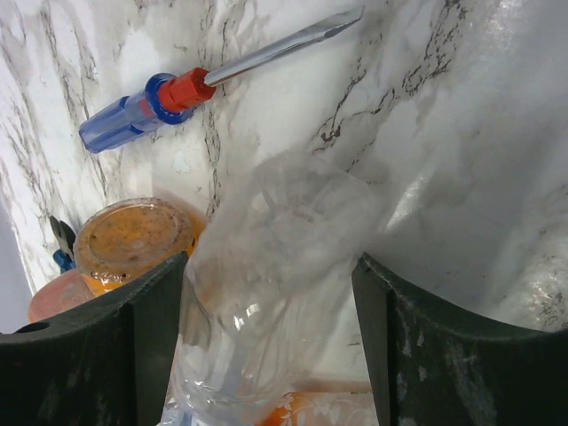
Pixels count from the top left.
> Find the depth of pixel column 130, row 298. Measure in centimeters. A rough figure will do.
10 cm.
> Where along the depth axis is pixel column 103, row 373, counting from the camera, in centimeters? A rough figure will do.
8 cm.
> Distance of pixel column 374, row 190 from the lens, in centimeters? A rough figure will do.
13 cm.
